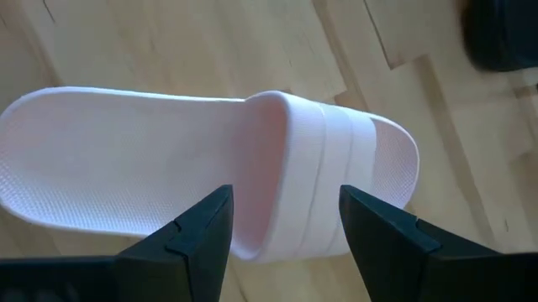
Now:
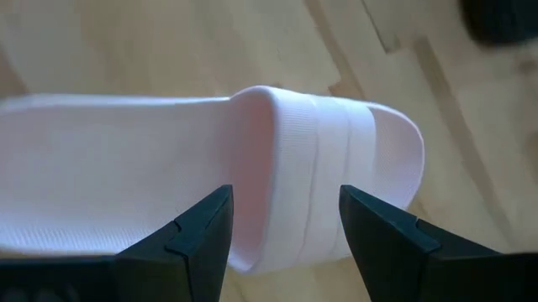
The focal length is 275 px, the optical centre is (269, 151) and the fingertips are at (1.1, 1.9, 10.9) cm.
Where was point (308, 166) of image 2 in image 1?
[313, 169]
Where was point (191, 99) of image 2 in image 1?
[207, 98]
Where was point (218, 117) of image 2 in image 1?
[232, 117]
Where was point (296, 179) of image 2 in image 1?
[301, 179]
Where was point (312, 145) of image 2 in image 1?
[318, 150]
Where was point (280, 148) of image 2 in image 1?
[289, 151]
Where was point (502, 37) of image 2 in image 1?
[498, 62]
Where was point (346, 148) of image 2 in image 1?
[348, 153]
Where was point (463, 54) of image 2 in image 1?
[461, 75]
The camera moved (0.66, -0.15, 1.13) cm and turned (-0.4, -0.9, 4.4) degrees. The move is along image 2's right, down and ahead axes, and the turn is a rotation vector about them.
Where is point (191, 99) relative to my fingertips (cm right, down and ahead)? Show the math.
Same point in image 1: (207, 98)
Lens distortion: small
With the camera's turn undone = (207, 98) rotated by (0.4, 0.9, -4.4) degrees = (207, 101)
Parallax in x = 207 − 191 = 16 px
Pixels from centre = 207 − 269 = -62 px
Depth = (focal length × move right − pixels from centre × move ahead) / parallax = (275 × 0.66 − (-62) × 1.13) / 16 = (181.5 − (-70.06)) / 16 = 251.56 / 16 = 15.7 cm
Right of the camera = (x − centre x) × depth / focal length = (191 − 269) × 15.7 / 275 = -4.5 cm
Down from the camera = (y − centre y) × depth / focal length = (99 − 151) × 15.7 / 275 = -3.0 cm
From the fingertips = (right, down, depth) − fingertips = (-4.5, -3.0, 15.7) − (1.1, 1.9, 10.9) = (-5.6, -4.9, 4.8) cm
Is that point where the fingertips would close? no
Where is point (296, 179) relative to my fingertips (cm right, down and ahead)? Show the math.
Same point in image 1: (301, 179)
Lens distortion: small
With the camera's turn undone = (301, 179) rotated by (0.4, 0.9, -4.4) degrees = (307, 174)
Parallax in x = 307 − 296 = 11 px
Pixels from centre = 307 − 269 = 38 px
Depth = (focal length × move right − pixels from centre × move ahead) / parallax = (275 × 0.66 − 38 × 1.13) / 11 = (181.5 − 42.94) / 11 = 138.56 / 11 = 12.6 cm
Right of the camera = (x − centre x) × depth / focal length = (296 − 269) × 12.6 / 275 = 1.2 cm
Down from the camera = (y − centre y) × depth / focal length = (179 − 151) × 12.6 / 275 = 1.3 cm
From the fingertips = (right, down, depth) − fingertips = (1.2, 1.3, 12.6) − (1.1, 1.9, 10.9) = (0.1, -0.6, 1.7) cm
Is that point where the fingertips would close? no
